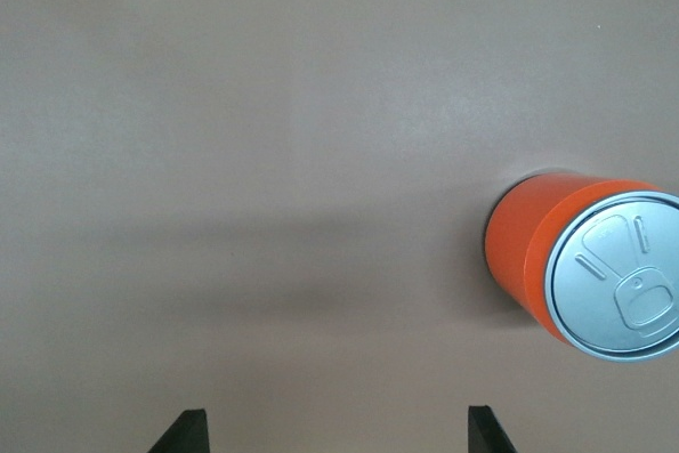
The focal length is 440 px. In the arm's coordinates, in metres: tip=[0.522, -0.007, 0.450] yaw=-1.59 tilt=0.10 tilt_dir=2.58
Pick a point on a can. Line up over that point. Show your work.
Can: at (612, 261)
Going straight down, the gripper lands at: (373, 230)
Offset right in the image ≈ 0.228 m
Offset up in the image ≈ -0.002 m
Image right, in the arm's axes = (cos(yaw), sin(yaw)) = (cos(-1.59), sin(-1.59)) = (-0.019, -1.000)
Image up, in the arm's axes = (-sin(yaw), cos(yaw)) = (1.000, -0.019)
Move = offset right · image right + offset up · image up = 0.228 · (-0.019, -1.000) + (-0.002) · (1.000, -0.019) = (-0.006, -0.228) m
Target = tip + move = (0.522, -0.007) + (-0.006, -0.228) = (0.516, -0.235) m
Distance to move = √((-0.006)² + (-0.228)²) = 0.228 m
Lined up before the move (within 0.02 m)? 0.228 ≥ 0.02, so no
